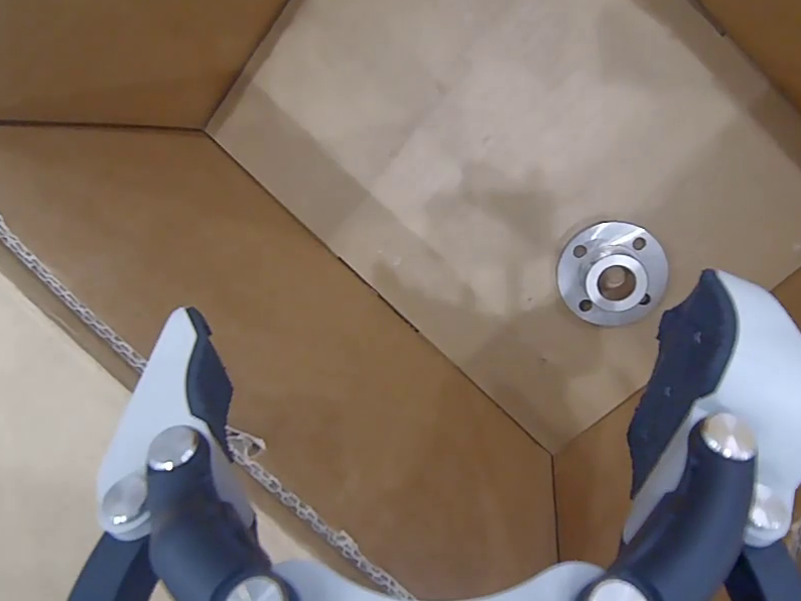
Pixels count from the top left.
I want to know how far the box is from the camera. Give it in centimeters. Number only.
25.6
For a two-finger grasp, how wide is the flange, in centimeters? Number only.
5.7
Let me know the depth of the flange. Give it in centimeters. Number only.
25.4
